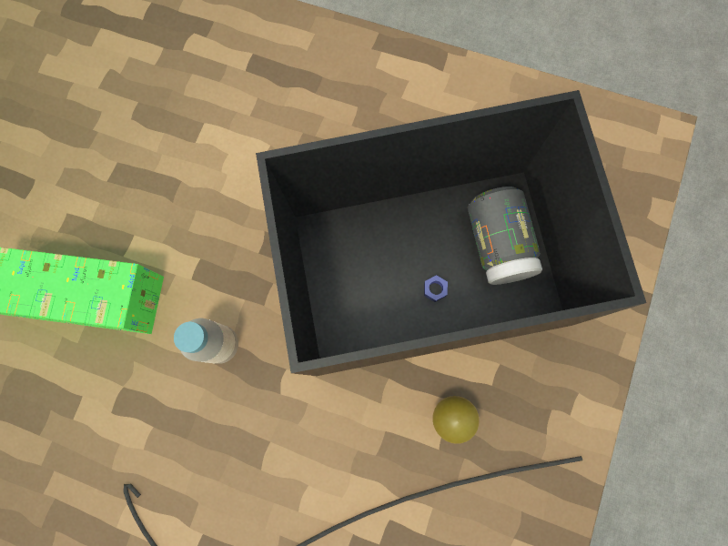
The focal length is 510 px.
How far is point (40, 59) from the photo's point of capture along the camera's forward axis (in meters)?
0.690

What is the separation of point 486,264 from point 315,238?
204 millimetres

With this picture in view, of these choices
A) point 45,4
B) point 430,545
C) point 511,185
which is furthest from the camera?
point 45,4

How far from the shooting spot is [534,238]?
1.824ft

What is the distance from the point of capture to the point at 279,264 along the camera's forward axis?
44.2cm

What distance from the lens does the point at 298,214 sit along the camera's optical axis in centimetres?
61.9

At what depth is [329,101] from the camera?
0.661 meters

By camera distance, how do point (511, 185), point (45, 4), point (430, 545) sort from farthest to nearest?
point (45, 4) > point (511, 185) > point (430, 545)

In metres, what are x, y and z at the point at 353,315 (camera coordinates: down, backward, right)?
(0.049, -0.599, -0.012)

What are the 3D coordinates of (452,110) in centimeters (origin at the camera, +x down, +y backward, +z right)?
(-20.7, -65.2, 11.3)

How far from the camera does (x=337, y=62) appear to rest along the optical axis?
0.673 m

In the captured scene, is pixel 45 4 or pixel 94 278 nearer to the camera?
pixel 94 278

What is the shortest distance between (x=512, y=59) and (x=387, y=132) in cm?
133.5

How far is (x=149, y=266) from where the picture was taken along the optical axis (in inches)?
24.54

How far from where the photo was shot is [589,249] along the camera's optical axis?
493 mm

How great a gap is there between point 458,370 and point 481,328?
0.173 meters

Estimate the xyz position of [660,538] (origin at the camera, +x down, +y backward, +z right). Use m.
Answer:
(0.675, -1.303, 0.753)

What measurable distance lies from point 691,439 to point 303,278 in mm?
1281

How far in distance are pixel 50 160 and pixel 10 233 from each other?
104 mm

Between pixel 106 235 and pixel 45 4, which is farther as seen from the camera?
pixel 45 4

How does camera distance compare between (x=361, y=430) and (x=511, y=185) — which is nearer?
(x=361, y=430)

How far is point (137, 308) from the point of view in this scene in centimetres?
56.5

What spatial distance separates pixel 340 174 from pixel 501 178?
21.7 centimetres
